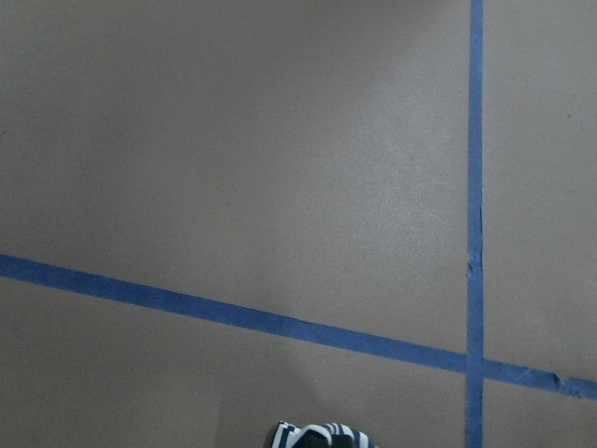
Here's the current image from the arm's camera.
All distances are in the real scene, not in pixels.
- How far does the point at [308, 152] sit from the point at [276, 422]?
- My estimate is 144 mm.
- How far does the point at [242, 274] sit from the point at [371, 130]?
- My estimate is 120 mm.
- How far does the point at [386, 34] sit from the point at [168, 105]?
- My estimate is 156 mm.
